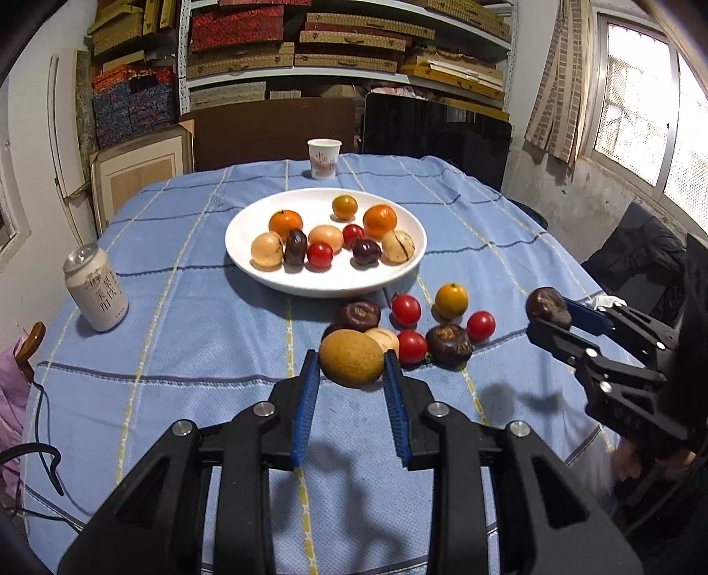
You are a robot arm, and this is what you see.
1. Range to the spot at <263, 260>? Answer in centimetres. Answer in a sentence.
Measured from the camera, the spot at <263, 260> is 29.1 centimetres away.
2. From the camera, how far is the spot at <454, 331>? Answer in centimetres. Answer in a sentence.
The range from the camera to the spot at <454, 331> is 24.3 centimetres.
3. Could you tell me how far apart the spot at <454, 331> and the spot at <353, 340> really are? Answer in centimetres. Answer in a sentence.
Going straight from the spot at <454, 331> to the spot at <353, 340> covers 16.3 centimetres.
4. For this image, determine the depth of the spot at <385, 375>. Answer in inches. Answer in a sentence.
Seen from the camera, the spot at <385, 375> lies at a depth of 4.3 inches.
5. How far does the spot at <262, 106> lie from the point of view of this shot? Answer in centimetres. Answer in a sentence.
From the viewpoint of this photo, the spot at <262, 106> is 105.6 centimetres away.
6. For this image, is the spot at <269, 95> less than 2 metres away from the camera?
Yes
